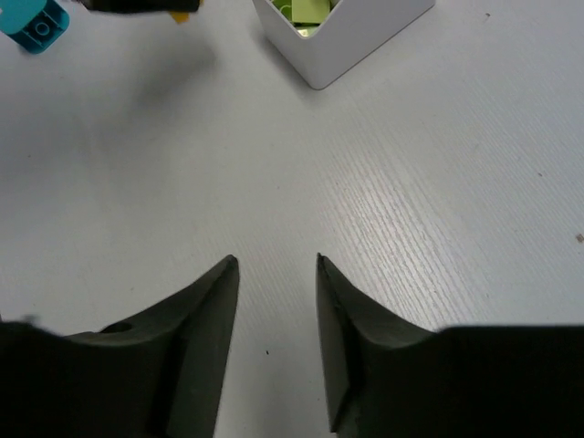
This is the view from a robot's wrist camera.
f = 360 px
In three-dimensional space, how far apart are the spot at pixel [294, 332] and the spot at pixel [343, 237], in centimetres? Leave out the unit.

8.7

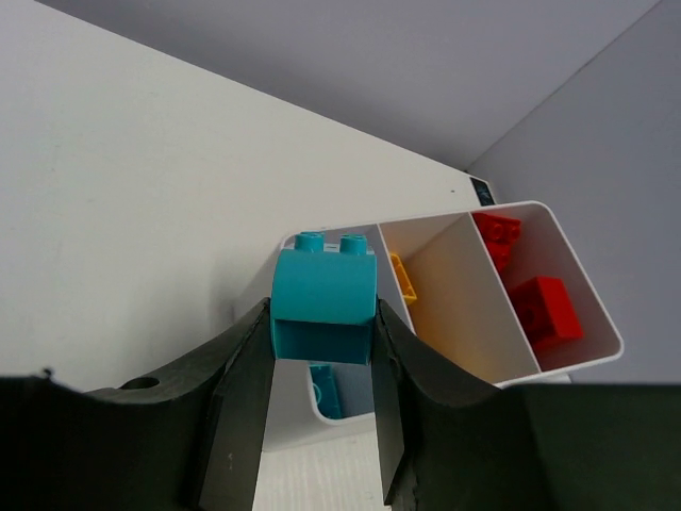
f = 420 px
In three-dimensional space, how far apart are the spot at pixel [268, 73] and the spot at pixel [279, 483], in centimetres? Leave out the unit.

36.2

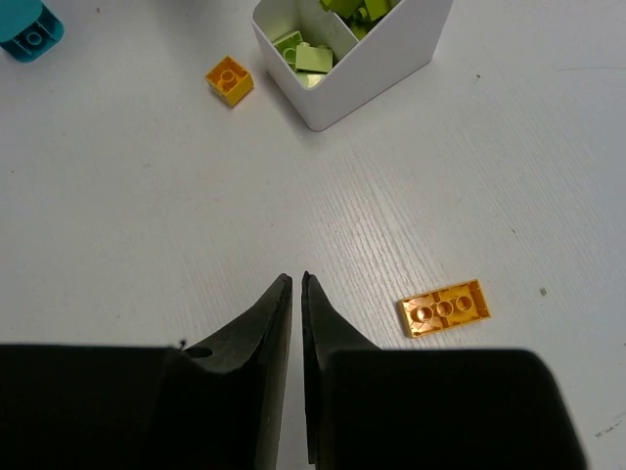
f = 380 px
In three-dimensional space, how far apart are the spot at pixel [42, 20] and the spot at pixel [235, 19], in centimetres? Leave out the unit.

20.0

